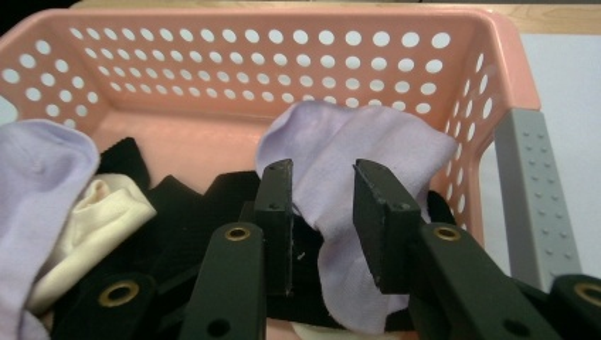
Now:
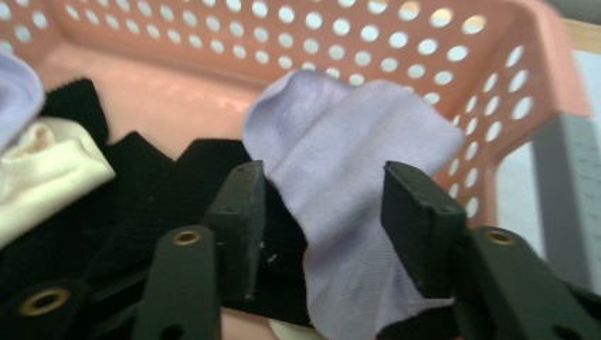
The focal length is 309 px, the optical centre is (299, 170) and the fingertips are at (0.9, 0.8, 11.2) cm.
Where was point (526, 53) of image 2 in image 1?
[486, 58]
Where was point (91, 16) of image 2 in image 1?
[129, 86]
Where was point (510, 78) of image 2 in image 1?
[479, 82]
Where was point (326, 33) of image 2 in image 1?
[317, 68]
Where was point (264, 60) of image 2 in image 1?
[269, 98]
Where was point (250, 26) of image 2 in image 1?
[253, 73]
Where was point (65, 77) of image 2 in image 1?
[114, 139]
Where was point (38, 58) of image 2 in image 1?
[93, 128]
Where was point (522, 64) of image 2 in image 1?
[484, 69]
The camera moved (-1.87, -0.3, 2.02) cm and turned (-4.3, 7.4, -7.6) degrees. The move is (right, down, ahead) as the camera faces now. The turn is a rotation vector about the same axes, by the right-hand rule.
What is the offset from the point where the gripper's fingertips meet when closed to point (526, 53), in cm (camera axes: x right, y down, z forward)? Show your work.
In image 1: (486, 58)
Lens distortion: small
With the camera's turn undone = (486, 58) rotated by (4.3, -7.4, 7.6) degrees = (453, 62)
Shift in x = 453 − 526 = -73 px
Pixels from centre = 453 − 299 = 154 px
Depth = (focal length × move right − pixels from centre × move ahead) ÷ shift = (309 × (-1.87) − 154 × 2.02) ÷ (-73) = (-577.83 − 311.08) ÷ (-73) = -888.91 ÷ (-73) = 12.2 cm
Right of the camera ≈ 9.1 cm
Down from the camera ≈ -4.7 cm
Offset = (right, down, depth) − fingertips = (9.1, -4.7, 12.2) − (0.9, 0.8, 11.2) = (8.2, -5.5, 1.0) cm
Between the fingers? no
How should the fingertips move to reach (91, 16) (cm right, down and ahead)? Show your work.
In image 1: (129, 86)
Lens distortion: small
With the camera's turn undone = (129, 86) rotated by (4.3, -7.4, 7.6) degrees = (83, 25)
Shift in y = 25 − 16 = 9 px, too small to triangulate
Depth ≈ 19.7 cm
Right of the camera ≈ -13.4 cm
Down from the camera ≈ -10.0 cm
Offset = (right, down, depth) − fingertips = (-13.4, -10.0, 19.7) − (0.9, 0.8, 11.2) = (-14.3, -10.8, 8.5) cm
Between the fingers? no
